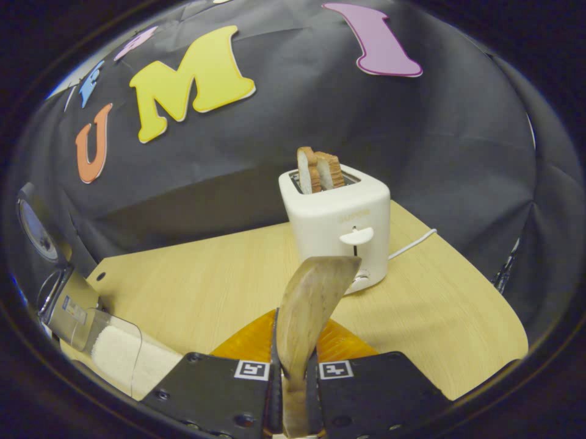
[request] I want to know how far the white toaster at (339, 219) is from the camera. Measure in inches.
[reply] 7.7 inches.
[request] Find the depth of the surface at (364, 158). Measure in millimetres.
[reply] 386 millimetres.
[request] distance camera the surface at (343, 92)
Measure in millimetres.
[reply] 302 millimetres.
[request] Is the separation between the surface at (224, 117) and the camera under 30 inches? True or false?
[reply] True.
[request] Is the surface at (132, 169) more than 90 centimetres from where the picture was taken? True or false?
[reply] False.
